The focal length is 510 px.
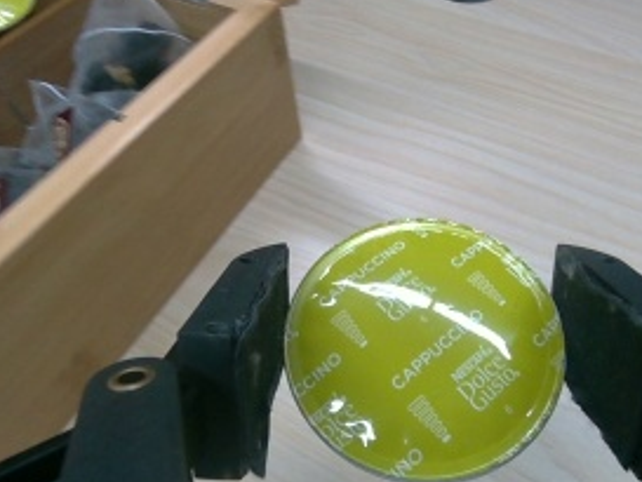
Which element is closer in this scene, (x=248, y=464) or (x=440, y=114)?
(x=248, y=464)

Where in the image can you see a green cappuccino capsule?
[424,346]

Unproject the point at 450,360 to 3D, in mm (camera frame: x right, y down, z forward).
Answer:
(22, 20, 83)

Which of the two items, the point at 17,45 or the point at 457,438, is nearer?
the point at 457,438

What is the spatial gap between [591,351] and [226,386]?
58mm

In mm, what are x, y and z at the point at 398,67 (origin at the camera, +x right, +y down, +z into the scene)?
(46, -102, 297)

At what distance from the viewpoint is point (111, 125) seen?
6.80 inches

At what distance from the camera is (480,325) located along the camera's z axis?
3.32 inches

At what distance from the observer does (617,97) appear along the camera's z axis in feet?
0.877

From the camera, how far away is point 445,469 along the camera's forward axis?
0.078 m

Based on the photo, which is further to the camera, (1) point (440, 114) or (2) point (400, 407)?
(1) point (440, 114)

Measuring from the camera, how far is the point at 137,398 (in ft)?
0.205

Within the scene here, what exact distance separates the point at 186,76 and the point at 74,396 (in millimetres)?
121

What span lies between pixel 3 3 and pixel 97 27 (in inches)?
2.03

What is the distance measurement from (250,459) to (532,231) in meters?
0.185

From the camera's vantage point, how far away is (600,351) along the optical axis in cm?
7.7

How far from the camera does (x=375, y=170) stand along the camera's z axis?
0.252 meters

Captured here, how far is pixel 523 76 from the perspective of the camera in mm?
283
